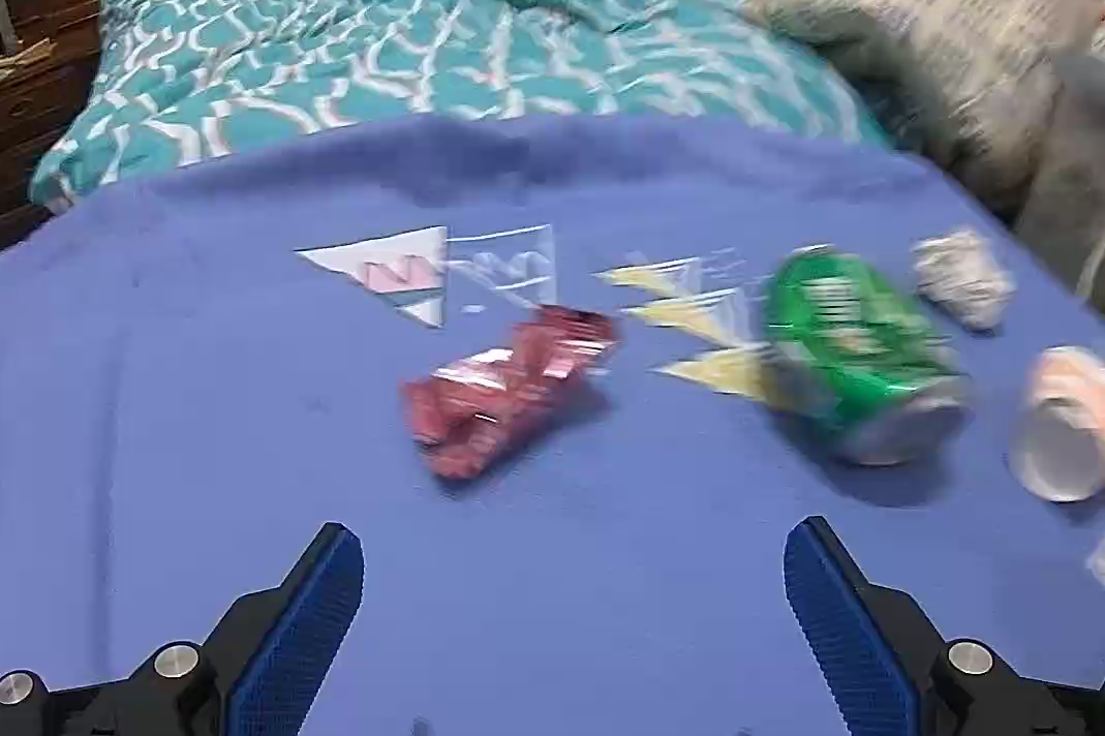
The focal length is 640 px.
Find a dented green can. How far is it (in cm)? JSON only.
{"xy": [860, 353], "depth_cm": 23.2}
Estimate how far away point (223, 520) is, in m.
0.19
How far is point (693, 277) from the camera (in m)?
0.35
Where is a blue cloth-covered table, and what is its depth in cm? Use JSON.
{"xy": [80, 461], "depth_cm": 19.7}
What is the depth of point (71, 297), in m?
0.27
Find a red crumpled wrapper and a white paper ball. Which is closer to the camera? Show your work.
Red crumpled wrapper: at (509, 389), depth ≈ 23.7 cm
White paper ball: at (963, 275), depth ≈ 34.1 cm
Comparison: 23.7 < 34.1
Answer: red crumpled wrapper
